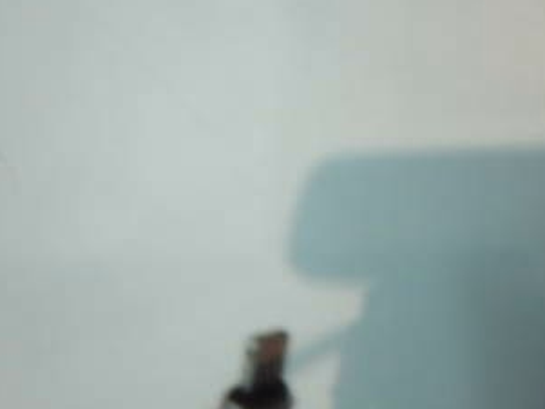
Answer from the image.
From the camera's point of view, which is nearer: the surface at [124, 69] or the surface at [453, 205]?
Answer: surface at [453, 205]
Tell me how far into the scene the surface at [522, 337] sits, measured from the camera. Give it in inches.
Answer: 6.0
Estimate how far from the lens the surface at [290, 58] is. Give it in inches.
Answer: 6.4
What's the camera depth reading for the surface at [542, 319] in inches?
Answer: 5.9
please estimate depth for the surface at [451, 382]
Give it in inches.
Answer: 6.2
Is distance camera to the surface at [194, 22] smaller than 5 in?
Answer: Nope
